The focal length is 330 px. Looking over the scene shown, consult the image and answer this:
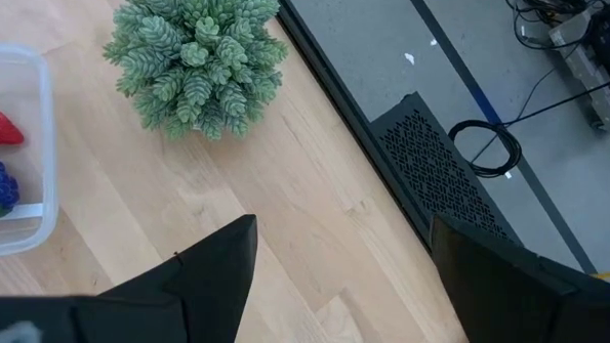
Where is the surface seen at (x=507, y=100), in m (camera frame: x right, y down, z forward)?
(1.022, -0.356, 1.636)

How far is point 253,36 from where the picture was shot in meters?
0.265

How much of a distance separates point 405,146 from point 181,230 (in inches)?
21.96

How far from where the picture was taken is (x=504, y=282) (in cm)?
6.9

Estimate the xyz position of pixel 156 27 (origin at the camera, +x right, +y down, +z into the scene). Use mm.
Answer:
(-103, -101, 231)

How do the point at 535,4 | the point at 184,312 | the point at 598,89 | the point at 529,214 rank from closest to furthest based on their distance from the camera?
the point at 184,312
the point at 529,214
the point at 598,89
the point at 535,4

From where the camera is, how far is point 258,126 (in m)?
0.382

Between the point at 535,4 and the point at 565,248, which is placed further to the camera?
the point at 535,4

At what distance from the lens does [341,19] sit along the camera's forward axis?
4.729 feet

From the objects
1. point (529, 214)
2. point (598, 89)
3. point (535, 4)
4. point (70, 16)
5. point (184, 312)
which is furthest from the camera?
point (535, 4)

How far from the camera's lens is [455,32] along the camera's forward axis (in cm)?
162.1

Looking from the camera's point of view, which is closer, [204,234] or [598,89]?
[204,234]

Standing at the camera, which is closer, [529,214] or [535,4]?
[529,214]

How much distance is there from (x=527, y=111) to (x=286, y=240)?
1779mm

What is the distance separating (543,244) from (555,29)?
1.105 m

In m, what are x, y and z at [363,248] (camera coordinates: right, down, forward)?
(0.069, 0.091, 0.392)

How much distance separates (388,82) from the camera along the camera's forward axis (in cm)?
145.5

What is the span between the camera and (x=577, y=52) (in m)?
1.626

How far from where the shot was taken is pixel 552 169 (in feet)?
5.411

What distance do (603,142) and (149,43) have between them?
2.344 metres

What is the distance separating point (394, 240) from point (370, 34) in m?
1.291

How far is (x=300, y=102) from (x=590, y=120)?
6.892 ft

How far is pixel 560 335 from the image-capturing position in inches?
2.20
